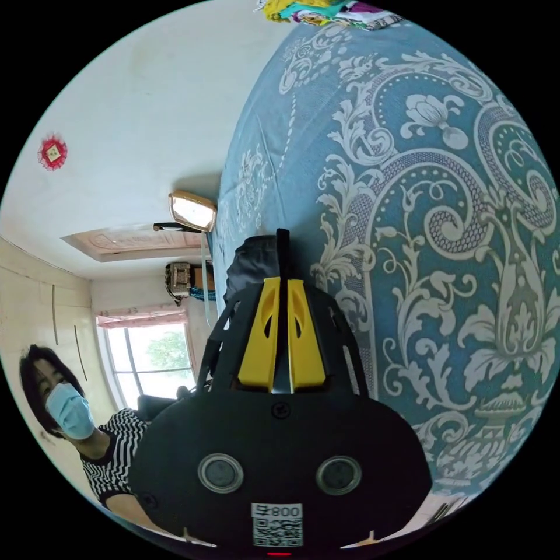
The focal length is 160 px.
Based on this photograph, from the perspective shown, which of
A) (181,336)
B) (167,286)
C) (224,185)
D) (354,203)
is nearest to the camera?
(354,203)

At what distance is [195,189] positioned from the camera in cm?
103.7

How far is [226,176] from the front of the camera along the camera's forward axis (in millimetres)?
799

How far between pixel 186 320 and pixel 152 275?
51.18 inches

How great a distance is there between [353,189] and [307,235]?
0.097m

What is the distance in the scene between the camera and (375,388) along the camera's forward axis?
13.1cm

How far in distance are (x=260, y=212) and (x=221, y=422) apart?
41.8cm

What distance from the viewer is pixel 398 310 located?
118 millimetres

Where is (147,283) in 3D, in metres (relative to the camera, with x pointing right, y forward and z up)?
(-3.057, 2.974, 0.011)

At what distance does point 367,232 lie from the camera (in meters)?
0.140

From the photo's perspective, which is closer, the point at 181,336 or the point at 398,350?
the point at 398,350

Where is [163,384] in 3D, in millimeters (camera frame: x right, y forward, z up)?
(-3031, 3058, -2574)

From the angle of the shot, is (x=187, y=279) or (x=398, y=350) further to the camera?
(x=187, y=279)

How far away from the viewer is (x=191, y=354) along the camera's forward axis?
3393 mm

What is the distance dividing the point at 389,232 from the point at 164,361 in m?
4.710

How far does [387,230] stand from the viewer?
0.122 meters

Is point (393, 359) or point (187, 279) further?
point (187, 279)

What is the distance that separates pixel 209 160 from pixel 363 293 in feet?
3.708

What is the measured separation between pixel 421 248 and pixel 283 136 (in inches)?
13.13

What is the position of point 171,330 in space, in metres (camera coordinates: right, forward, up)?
(-2.650, 3.301, -1.119)

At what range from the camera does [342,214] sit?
16.7 centimetres

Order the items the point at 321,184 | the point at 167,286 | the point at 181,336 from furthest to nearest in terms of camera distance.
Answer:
the point at 181,336
the point at 167,286
the point at 321,184

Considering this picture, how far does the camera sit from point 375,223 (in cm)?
13.1
